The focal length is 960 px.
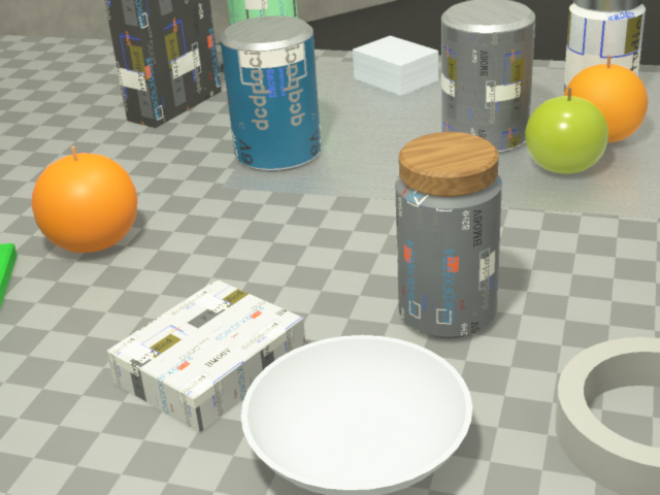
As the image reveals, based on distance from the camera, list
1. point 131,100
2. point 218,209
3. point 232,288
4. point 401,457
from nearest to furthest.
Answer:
point 401,457 → point 232,288 → point 218,209 → point 131,100

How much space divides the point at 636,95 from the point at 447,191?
0.308 meters

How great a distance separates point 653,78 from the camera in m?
0.904

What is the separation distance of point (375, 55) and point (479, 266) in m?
0.415

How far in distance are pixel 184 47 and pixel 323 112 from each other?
14.1 cm

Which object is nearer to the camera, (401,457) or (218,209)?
(401,457)

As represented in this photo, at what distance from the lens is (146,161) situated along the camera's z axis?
818 mm

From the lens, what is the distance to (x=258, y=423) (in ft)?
1.629

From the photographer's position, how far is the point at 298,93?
754mm

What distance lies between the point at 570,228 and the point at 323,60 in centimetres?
40.7

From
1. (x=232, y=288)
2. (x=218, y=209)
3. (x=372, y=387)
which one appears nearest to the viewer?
(x=372, y=387)

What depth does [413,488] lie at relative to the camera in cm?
47.9

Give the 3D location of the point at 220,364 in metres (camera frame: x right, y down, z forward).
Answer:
(-0.061, 0.065, 0.532)

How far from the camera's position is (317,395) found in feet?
1.741

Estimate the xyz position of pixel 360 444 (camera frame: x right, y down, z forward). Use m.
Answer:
(0.016, 0.104, 0.501)

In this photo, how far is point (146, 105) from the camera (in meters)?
0.867

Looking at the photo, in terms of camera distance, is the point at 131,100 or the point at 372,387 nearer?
the point at 372,387

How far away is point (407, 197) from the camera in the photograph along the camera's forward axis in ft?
1.768

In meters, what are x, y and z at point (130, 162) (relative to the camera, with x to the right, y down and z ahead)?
(-0.171, -0.073, 0.818)

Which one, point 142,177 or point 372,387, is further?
point 142,177

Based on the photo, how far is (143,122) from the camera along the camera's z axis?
88.0 cm

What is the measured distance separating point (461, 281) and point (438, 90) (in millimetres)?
398

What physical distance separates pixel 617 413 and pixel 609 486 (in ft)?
0.190
